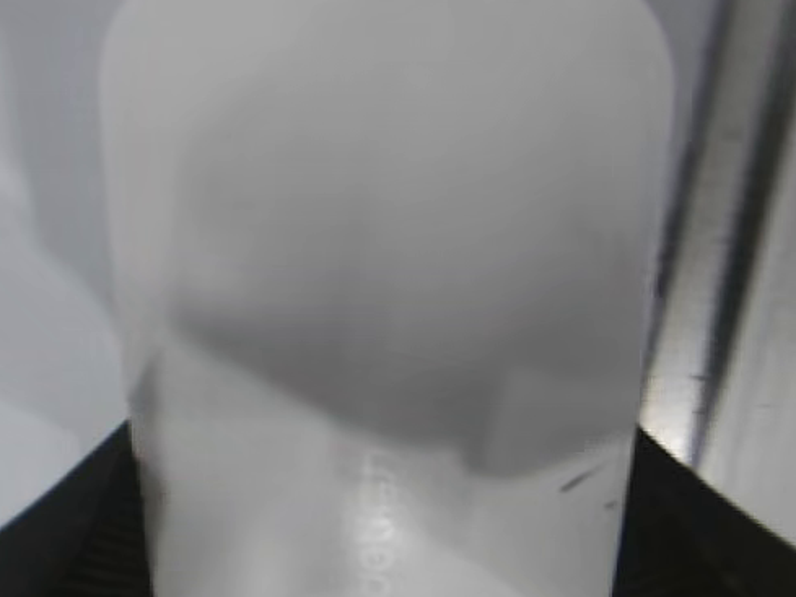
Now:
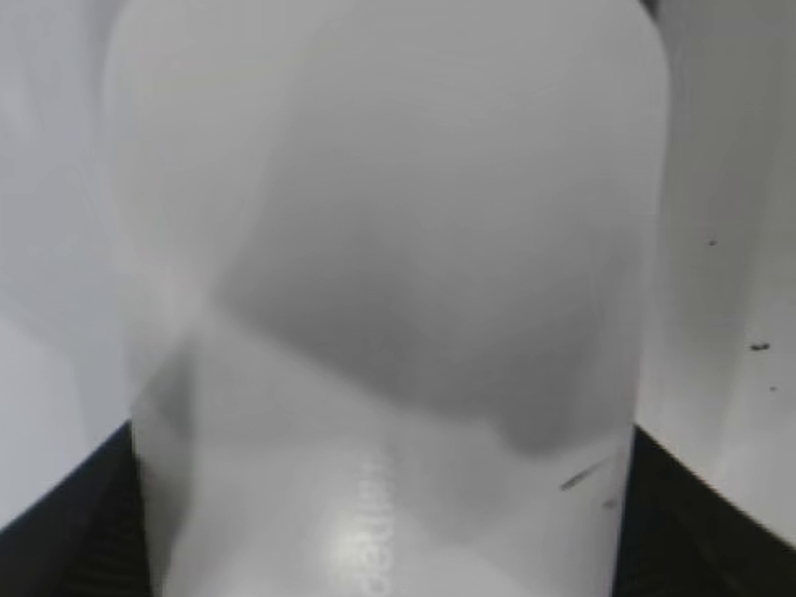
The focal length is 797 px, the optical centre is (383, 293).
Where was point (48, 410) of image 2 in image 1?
[95, 300]
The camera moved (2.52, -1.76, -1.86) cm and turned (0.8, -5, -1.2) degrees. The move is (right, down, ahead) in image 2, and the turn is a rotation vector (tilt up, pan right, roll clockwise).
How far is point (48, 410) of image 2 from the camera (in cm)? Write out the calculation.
Same point in image 1: (95, 300)
Lens distortion: small
Corrected for the turn = (95, 300) rotated by (-0.8, 5, 1.2) degrees = (171, 306)
Parallax in x = 171 − 48 = 123 px
Pixels from centre = 171 − 383 = -212 px
Depth = (focal length × move right − pixels from centre × move ahead) ÷ parallax = (797 × 2.52 − (-212) × (-1.86)) ÷ 123 = (2008.44 − 394.32) ÷ 123 = 1614.12 ÷ 123 = 13.1 cm
